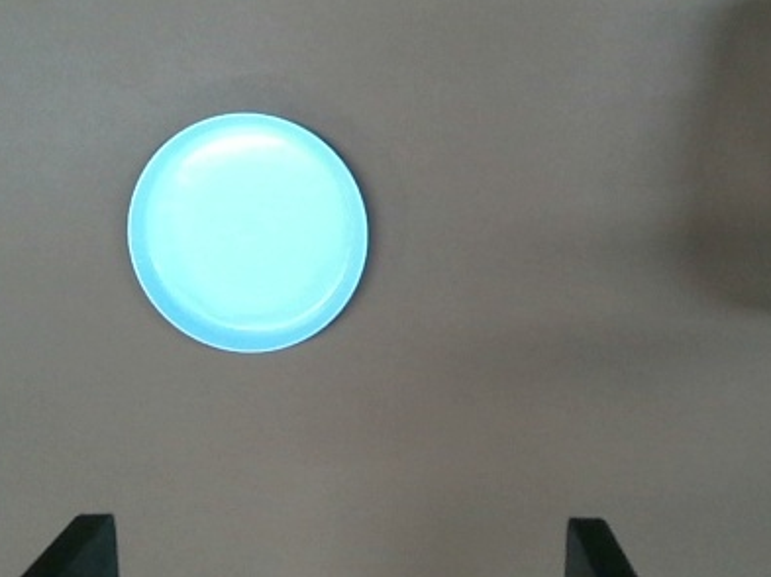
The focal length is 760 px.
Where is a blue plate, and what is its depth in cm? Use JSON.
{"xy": [250, 234], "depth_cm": 60.1}
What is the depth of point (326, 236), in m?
0.60
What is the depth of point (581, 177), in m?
0.60
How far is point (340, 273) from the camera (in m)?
0.60
